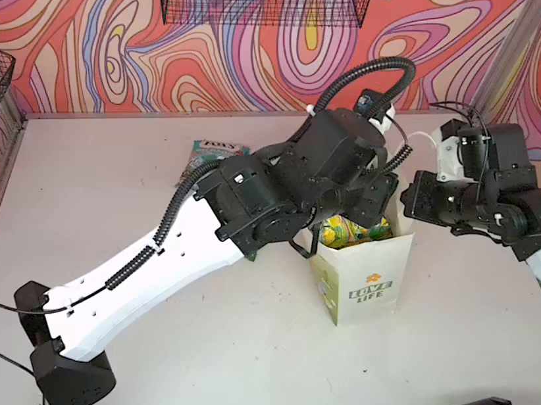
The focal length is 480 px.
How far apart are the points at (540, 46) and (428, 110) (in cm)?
30.8
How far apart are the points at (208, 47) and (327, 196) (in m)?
0.731
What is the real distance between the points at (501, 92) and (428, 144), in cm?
65.0
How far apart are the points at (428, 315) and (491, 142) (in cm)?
48.7
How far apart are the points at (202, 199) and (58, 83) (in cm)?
88.6
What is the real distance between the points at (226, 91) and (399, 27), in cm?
43.5
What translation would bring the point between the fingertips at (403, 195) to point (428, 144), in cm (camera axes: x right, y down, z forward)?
1.2, -7.8, -6.3
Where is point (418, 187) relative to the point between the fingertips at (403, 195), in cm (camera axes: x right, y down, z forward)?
-2.0, -1.9, -10.8
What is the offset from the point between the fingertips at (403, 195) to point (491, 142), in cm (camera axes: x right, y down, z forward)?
2.1, -7.5, -21.3
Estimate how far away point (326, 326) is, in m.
0.896
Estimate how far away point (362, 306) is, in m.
0.821
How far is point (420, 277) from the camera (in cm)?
94.9
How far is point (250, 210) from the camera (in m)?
0.417
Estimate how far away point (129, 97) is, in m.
1.231
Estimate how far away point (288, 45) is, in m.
1.135
